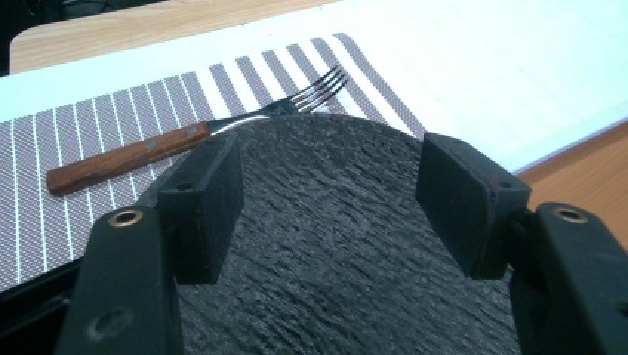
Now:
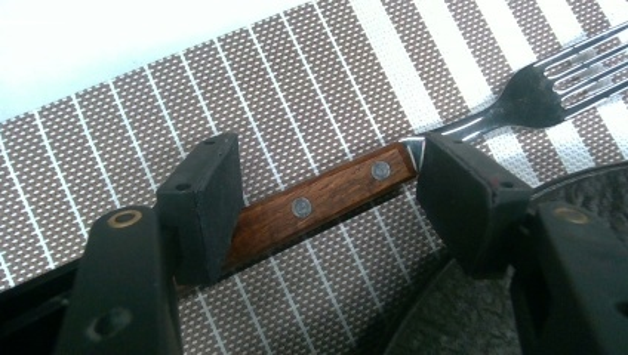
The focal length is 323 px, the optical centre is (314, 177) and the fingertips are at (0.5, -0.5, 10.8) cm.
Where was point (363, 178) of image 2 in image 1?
[182, 133]
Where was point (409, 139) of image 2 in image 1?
[212, 120]
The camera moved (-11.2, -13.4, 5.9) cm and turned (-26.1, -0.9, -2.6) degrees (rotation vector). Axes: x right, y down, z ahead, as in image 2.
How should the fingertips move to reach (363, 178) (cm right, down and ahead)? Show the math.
Same point in image 1: (182, 133)
Lens distortion: small
Without the rotation = (182, 133) rotated by (26.1, 0.9, 2.6) degrees = (169, -46)
Shift in y = -46 - 178 = -224 px
Pixels from centre = -46 - 177 = -223 px
Depth = (focal length * move down - pixels from centre * move ahead) / shift = (323 * (-13.4) - (-223) * 5.9) / (-224) = (-4328.2 - (-1315.7)) / (-224) = -3012.5 / (-224) = 13.4 cm
Right of the camera = (x - centre x) * depth / focal length = (363 - 314) * 13.4 / 323 = 2.0 cm
Down from the camera = (y - centre y) * depth / focal length = (178 - 177) * 13.4 / 323 = 0.0 cm
From the fingertips = (right, down, depth) - fingertips = (2.0, 0.0, 13.4) - (0.5, -0.5, 10.8) = (1.5, 0.5, 2.6) cm
Between the fingers? no
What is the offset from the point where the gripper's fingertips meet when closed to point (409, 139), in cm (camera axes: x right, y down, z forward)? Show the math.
Same point in image 1: (212, 120)
Lens distortion: small
Without the rotation = (212, 120) rotated by (26.1, 0.9, 2.6) degrees = (203, -64)
Shift in x = 203 - 409 = -206 px
Pixels from centre = 203 - 314 = -111 px
Depth = (focal length * move right - pixels from centre * move ahead) / shift = (323 * (-11.2) - (-111) * 5.9) / (-206) = (-3617.6 - (-654.9)) / (-206) = -2962.7 / (-206) = 14.4 cm
Right of the camera = (x - centre x) * depth / focal length = (409 - 314) * 14.4 / 323 = 4.2 cm
Down from the camera = (y - centre y) * depth / focal length = (139 - 177) * 14.4 / 323 = -1.7 cm
From the fingertips = (right, down, depth) - fingertips = (4.2, -1.7, 14.4) - (0.5, -0.5, 10.8) = (3.7, -1.2, 3.6) cm
Between the fingers? no
